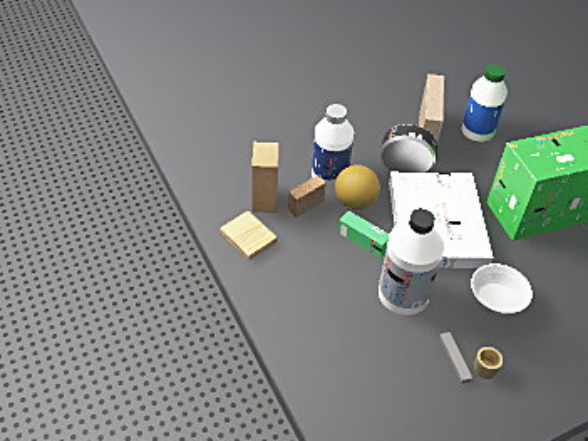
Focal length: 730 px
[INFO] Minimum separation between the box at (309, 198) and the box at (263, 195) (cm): 1.7 centimetres
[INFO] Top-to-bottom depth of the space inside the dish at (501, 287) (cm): 2.5 centimetres
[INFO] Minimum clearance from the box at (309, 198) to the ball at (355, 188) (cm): 1.4 centimetres
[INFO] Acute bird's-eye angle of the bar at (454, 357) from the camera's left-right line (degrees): 74 degrees
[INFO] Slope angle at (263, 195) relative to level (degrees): 90 degrees
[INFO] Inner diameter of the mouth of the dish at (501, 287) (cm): 7.5 centimetres
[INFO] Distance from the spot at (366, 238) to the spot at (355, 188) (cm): 7.5 centimetres
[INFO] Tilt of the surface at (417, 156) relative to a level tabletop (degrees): 90 degrees
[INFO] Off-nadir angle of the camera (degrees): 40 degrees
